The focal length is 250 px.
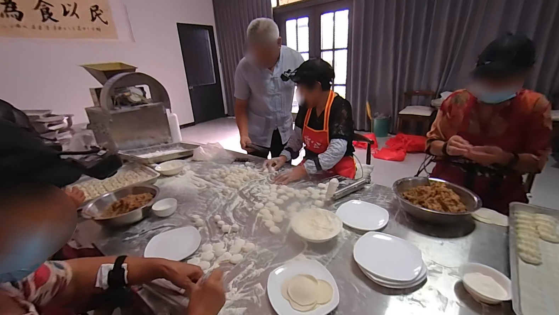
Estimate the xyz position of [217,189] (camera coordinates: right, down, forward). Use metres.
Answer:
(-0.308, 0.158, 1.235)

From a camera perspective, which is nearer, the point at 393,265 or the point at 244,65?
the point at 393,265

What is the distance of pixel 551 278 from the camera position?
64.0 centimetres

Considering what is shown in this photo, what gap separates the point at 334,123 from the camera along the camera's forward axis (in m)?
1.264

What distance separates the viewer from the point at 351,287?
67.1 centimetres

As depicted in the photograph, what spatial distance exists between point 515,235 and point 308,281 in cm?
66.2

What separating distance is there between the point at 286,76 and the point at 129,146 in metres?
1.130

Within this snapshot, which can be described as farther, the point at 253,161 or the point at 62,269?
the point at 253,161

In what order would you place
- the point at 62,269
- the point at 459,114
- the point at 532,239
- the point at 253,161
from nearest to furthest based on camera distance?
the point at 62,269, the point at 532,239, the point at 459,114, the point at 253,161

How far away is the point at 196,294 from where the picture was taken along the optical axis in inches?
22.15

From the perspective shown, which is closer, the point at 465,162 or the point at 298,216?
the point at 298,216

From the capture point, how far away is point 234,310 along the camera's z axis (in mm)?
625

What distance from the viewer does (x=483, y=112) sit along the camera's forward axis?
103.0 cm

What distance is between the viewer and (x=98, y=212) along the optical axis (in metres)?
1.032

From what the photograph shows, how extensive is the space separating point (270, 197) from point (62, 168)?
32.34 inches

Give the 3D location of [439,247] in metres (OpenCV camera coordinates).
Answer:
(0.504, 0.281, 0.779)

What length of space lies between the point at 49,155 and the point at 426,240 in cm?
97.3

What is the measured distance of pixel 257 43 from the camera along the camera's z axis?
54.49 inches

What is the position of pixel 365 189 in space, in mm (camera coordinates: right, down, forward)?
(394, 145, 1132)

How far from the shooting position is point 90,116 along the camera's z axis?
1826mm

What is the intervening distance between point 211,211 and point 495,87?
47.46 inches

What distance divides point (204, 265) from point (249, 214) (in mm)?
296

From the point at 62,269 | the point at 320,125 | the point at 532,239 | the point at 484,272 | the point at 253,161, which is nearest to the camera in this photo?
the point at 62,269
